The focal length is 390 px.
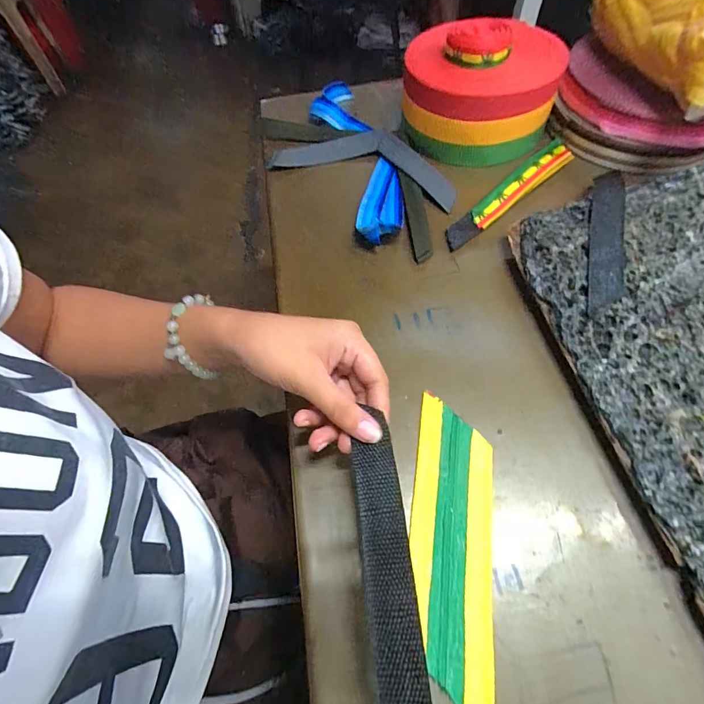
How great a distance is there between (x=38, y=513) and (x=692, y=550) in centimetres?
35.8

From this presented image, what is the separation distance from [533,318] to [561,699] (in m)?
0.250

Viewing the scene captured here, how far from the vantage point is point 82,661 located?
0.204 meters

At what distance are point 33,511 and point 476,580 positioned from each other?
24.7 cm

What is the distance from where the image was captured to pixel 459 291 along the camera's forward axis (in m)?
0.366

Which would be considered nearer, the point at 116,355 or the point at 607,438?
the point at 607,438

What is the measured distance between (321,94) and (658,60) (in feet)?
1.240

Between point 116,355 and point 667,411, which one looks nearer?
point 667,411

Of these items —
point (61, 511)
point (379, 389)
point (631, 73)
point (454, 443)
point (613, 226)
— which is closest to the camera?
point (61, 511)

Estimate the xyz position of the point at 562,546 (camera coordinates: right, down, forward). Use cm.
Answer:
(13.7, 12.6, 25.6)

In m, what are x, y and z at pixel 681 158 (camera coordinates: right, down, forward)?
(0.342, -0.202, 0.402)

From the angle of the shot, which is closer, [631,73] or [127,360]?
[127,360]

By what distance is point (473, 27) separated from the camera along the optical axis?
0.419 meters

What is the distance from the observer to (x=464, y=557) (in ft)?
0.841

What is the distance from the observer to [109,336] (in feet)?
1.030

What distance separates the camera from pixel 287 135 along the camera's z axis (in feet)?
1.697

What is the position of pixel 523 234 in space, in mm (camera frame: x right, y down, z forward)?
(162, -112, 369)

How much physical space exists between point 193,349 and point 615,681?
1.088 feet

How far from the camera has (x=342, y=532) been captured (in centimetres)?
26.9

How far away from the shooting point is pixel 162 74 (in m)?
0.389

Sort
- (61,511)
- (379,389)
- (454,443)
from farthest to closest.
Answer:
(454,443), (379,389), (61,511)

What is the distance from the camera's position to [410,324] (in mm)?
355

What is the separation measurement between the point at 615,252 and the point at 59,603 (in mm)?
446
